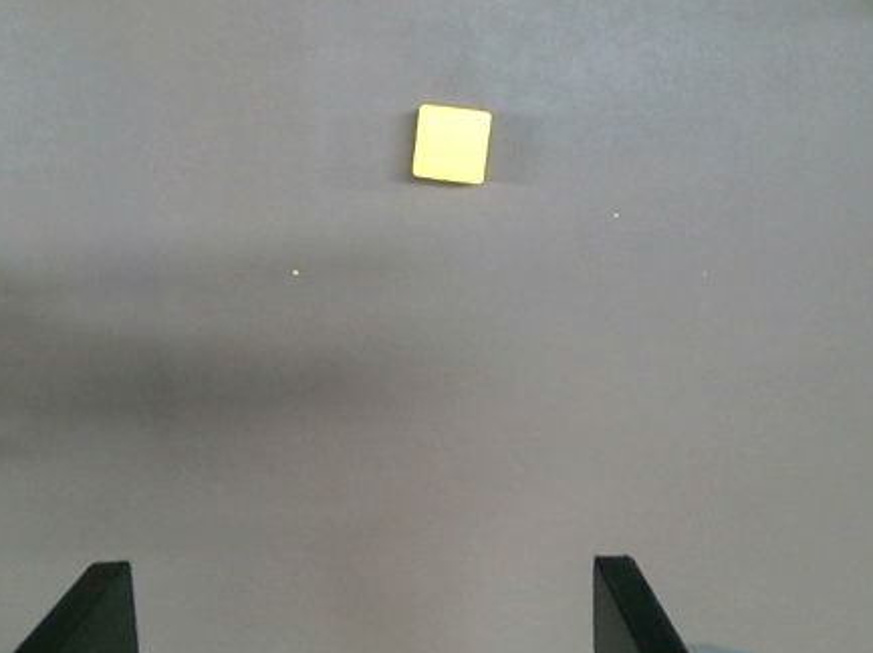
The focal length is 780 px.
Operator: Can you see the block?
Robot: yes
